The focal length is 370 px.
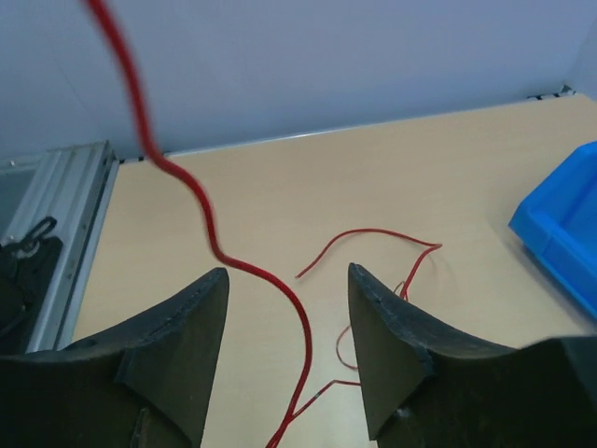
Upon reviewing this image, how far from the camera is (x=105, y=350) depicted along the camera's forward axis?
0.07 meters

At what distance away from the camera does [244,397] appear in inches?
11.93

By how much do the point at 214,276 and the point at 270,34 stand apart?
43.4 centimetres

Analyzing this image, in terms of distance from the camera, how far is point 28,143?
1.778 ft

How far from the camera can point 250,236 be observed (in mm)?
417

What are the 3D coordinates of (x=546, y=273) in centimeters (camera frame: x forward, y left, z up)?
(35.5, -23.9, -4.6)

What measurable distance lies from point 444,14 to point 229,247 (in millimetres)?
417

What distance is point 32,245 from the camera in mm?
421

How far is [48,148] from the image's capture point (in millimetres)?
555

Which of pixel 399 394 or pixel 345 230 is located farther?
pixel 345 230

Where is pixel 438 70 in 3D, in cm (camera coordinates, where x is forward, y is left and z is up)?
(54.5, -20.7, 23.3)

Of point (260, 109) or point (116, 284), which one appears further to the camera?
point (260, 109)

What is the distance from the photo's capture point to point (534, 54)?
552 millimetres

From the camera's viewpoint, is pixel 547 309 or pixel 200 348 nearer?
pixel 200 348

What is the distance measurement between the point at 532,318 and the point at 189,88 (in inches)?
19.26

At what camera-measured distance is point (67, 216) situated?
45.9 cm

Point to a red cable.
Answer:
(307, 338)

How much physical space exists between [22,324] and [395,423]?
40.5 cm
